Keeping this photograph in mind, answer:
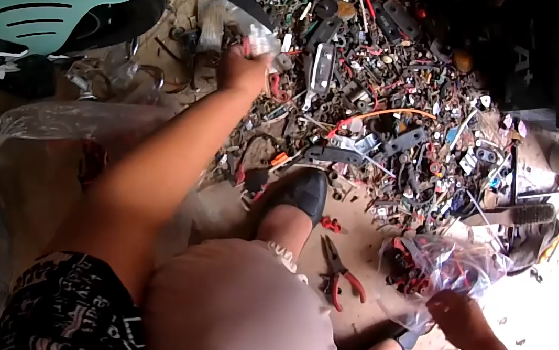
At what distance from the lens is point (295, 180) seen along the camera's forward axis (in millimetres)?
541

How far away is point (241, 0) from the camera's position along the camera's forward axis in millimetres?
258

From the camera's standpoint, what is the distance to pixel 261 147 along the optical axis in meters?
0.562

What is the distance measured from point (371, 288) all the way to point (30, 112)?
0.605 metres

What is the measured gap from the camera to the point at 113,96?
525mm

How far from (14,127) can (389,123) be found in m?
0.529

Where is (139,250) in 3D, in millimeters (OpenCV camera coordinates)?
(-105, 57, 224)

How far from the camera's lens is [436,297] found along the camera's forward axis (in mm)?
451

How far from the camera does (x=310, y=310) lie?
16.8 centimetres

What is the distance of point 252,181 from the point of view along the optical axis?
56.1 cm

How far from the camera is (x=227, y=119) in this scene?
37.6 centimetres

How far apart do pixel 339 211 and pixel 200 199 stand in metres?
0.244

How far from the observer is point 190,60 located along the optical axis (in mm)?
548

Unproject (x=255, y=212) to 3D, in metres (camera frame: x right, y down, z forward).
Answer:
(-0.041, 0.064, 0.559)

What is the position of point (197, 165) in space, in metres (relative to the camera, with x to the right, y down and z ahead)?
(-0.087, -0.011, 0.336)
